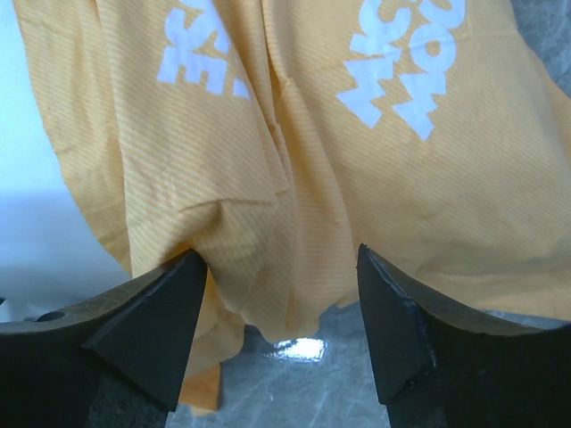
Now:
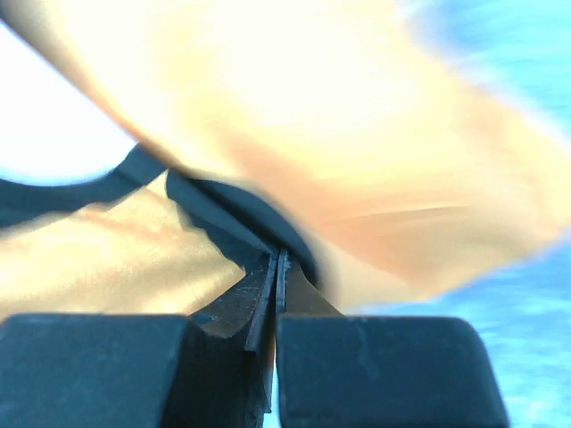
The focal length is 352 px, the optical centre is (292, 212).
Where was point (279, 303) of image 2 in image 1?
on the gripper
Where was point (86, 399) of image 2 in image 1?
on the gripper
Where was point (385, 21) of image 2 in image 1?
out of view
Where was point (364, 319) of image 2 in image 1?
on the gripper
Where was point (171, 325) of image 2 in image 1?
on the gripper
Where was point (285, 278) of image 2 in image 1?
on the gripper
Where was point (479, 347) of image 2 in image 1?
on the gripper
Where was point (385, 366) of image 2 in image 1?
on the gripper
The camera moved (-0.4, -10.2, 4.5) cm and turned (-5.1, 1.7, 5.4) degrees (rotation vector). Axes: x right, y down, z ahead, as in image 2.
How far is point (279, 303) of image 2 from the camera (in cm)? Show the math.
Match in image 1: it moves with the camera, so can't triangulate
Depth ≈ 8.8 cm
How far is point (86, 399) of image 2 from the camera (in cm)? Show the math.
Match in image 1: it moves with the camera, so can't triangulate
Depth ≈ 2.9 cm
